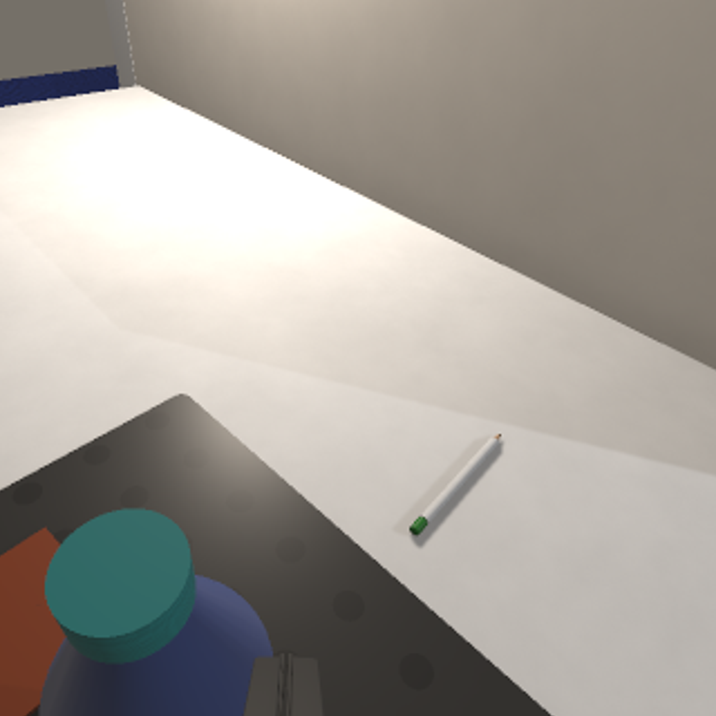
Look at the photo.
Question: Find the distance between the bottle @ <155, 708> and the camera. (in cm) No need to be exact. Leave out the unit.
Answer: 12

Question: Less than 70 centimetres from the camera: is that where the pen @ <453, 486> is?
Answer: Yes.

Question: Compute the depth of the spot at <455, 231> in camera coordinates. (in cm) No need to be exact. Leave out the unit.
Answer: 70

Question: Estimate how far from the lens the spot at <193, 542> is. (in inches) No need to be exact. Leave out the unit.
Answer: 14

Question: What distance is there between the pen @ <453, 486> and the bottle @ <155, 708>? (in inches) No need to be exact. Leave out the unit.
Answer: 12

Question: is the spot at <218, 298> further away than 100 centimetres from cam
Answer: No.

